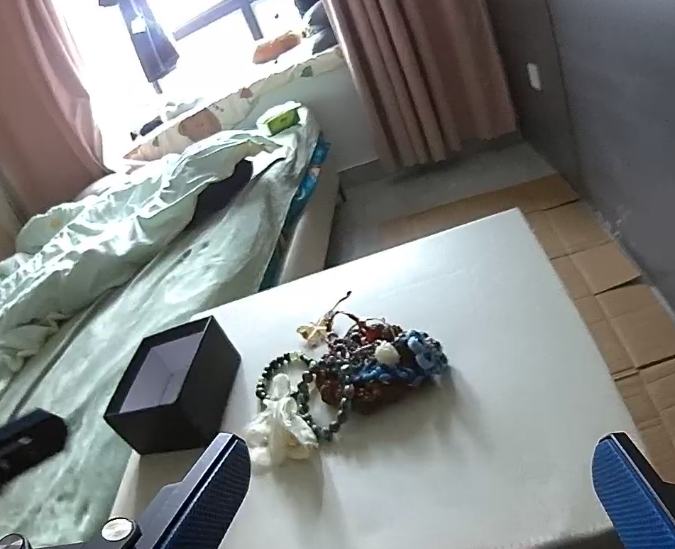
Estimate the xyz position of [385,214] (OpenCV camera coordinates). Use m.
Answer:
(0.181, -0.232, 1.660)

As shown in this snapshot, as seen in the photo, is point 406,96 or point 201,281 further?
point 406,96

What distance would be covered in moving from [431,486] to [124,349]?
51.8 centimetres

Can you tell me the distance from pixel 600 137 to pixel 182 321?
99.8cm

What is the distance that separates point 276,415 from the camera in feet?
1.031

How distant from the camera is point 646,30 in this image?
0.512m

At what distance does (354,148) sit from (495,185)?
688mm

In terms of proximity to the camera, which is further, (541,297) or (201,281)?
(201,281)

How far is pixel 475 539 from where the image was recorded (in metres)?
0.194

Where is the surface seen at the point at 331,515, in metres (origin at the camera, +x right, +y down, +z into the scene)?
(-0.009, 0.152, 0.250)

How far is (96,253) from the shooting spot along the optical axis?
0.869 m

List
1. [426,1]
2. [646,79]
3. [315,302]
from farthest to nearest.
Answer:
1. [426,1]
2. [646,79]
3. [315,302]

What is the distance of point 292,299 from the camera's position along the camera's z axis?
49.7 cm

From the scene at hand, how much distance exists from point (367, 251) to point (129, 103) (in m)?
2.085

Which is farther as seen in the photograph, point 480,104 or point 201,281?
point 480,104

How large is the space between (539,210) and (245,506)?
1244 mm

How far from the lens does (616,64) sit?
673 millimetres

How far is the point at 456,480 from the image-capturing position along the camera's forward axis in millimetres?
233

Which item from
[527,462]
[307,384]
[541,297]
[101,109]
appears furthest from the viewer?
[101,109]

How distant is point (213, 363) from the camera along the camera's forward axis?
396 mm

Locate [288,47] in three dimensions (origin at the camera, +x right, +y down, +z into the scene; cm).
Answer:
(-32.6, -128.8, 224.6)

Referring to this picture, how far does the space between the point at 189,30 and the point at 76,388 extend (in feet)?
8.772

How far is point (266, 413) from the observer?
355 millimetres
